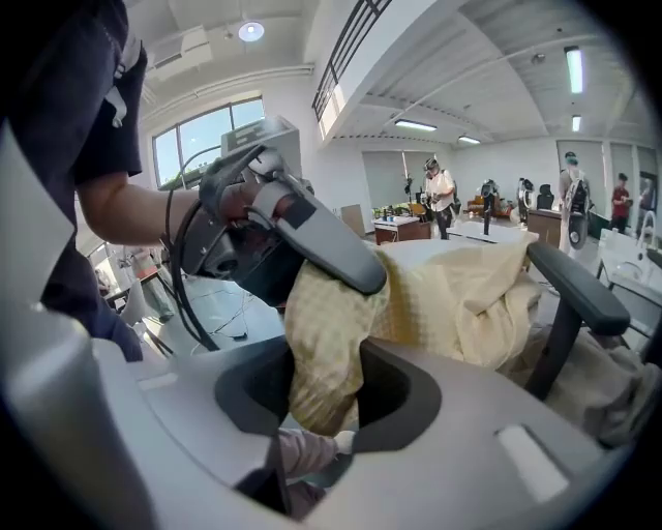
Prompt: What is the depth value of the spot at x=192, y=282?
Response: In this image, the depth of the spot at x=192, y=282 is roughly 289 cm.

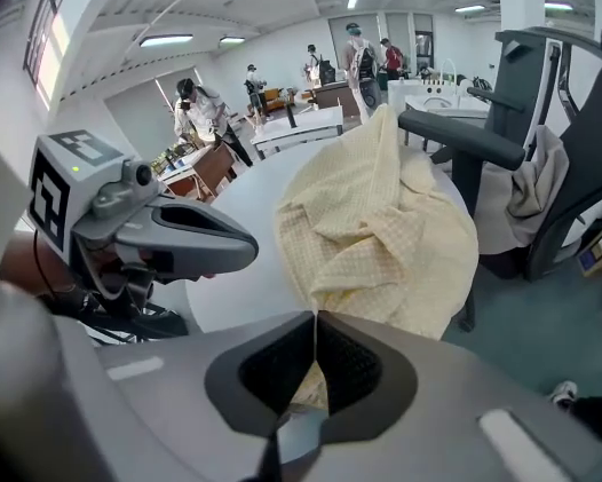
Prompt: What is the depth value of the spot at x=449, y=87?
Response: In this image, the depth of the spot at x=449, y=87 is roughly 177 cm.

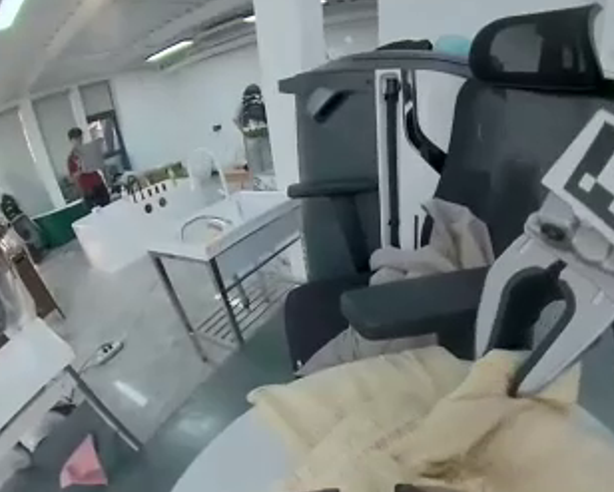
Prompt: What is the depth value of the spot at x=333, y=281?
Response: In this image, the depth of the spot at x=333, y=281 is roughly 88 cm.

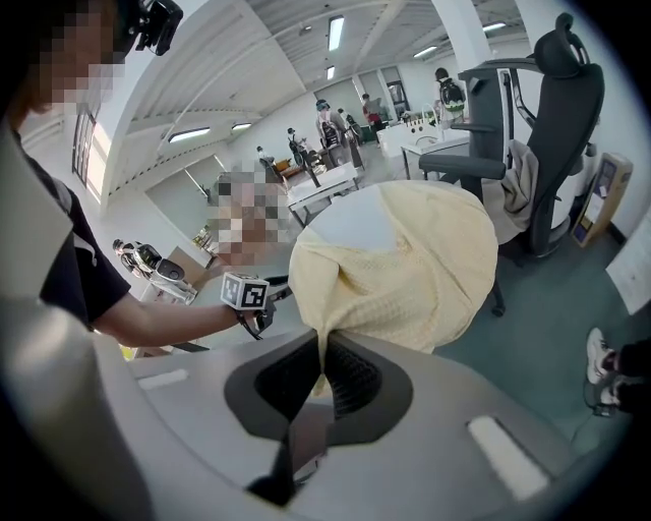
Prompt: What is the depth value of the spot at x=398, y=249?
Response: In this image, the depth of the spot at x=398, y=249 is roughly 28 cm.

